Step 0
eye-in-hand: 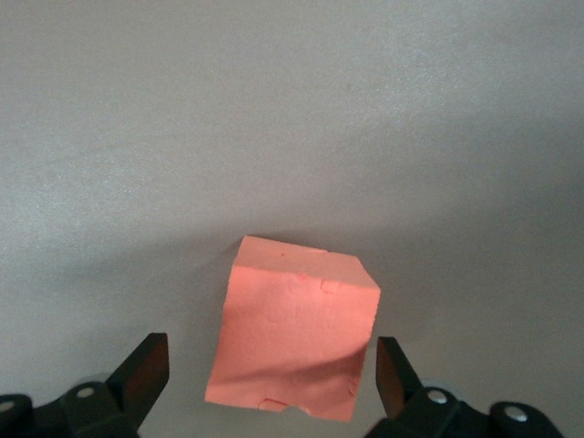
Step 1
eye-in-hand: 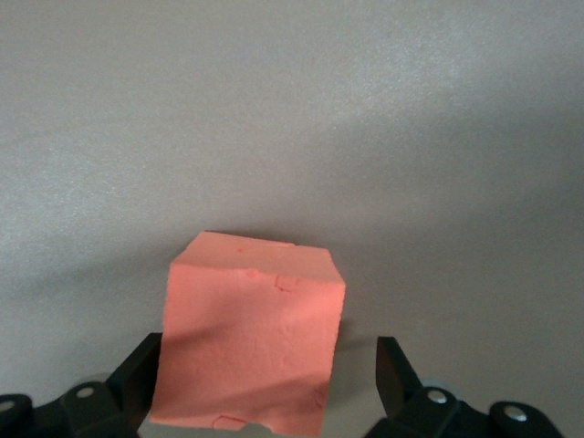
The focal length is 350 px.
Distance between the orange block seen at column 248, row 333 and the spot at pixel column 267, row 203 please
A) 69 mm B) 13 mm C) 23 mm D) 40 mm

A

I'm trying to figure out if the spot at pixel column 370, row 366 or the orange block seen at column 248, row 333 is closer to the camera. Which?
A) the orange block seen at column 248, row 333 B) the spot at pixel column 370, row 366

A

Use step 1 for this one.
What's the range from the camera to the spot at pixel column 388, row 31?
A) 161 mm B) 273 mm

A

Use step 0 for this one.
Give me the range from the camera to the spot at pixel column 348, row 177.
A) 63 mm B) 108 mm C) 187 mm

C

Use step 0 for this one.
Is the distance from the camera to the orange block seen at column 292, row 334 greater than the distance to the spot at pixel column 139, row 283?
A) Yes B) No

B

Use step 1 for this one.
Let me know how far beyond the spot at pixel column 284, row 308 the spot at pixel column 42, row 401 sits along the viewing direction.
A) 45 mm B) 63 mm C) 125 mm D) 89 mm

B

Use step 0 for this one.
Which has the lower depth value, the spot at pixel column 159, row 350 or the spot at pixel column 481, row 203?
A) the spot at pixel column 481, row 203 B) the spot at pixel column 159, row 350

B

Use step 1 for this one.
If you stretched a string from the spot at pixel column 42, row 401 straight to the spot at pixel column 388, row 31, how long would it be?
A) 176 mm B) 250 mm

B

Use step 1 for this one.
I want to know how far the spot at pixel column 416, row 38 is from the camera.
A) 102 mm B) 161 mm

B

